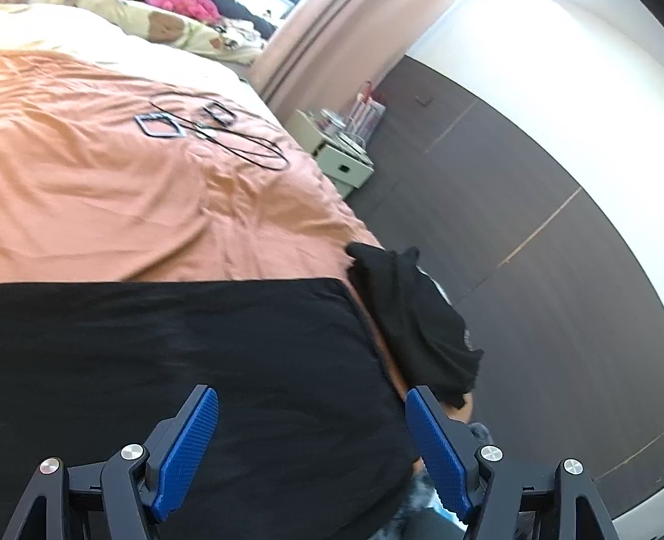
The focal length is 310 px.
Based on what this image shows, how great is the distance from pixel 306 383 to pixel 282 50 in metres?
1.490

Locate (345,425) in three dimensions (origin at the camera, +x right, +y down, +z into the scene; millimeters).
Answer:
(15, 152, 279)

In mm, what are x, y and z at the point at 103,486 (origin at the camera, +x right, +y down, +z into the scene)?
(-55, 51, 46)

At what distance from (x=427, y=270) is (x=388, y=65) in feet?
4.055

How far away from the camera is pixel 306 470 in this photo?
0.737 ft

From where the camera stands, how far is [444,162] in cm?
141.3

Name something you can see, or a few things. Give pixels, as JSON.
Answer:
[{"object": "cable", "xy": [250, 149]}]

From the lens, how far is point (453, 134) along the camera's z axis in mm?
1387

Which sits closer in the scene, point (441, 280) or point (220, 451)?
point (220, 451)

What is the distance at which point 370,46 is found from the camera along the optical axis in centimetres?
133.9

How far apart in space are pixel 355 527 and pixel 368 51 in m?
1.832

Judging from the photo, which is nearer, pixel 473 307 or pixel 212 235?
pixel 212 235

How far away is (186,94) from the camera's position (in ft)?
2.187

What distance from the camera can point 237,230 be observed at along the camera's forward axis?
0.448 m

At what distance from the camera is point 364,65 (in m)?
1.431

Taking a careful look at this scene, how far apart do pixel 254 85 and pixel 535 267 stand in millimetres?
1518

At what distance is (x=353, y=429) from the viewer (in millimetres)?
280

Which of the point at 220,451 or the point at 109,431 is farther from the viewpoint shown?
the point at 220,451
